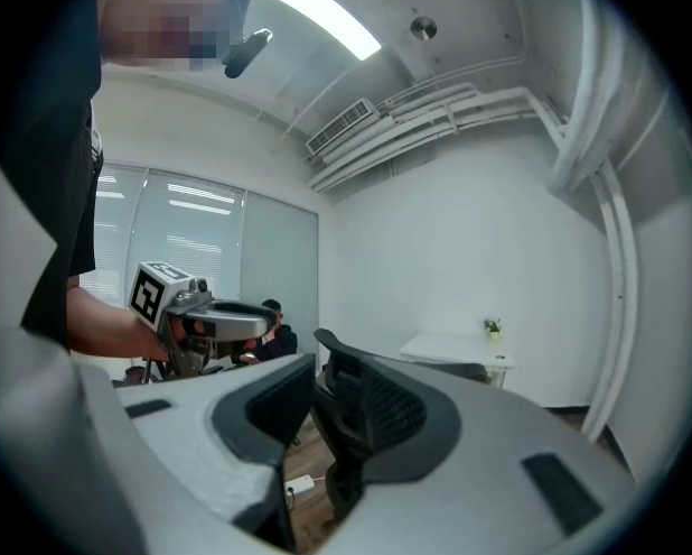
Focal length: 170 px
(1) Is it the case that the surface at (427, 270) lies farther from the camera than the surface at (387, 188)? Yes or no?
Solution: no
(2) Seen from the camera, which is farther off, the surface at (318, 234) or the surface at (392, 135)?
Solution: the surface at (318, 234)
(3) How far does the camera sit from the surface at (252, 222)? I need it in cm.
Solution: 164 centimetres
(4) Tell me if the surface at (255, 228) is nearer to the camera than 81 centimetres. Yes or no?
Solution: no
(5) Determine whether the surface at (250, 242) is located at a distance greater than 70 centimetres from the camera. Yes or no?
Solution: yes
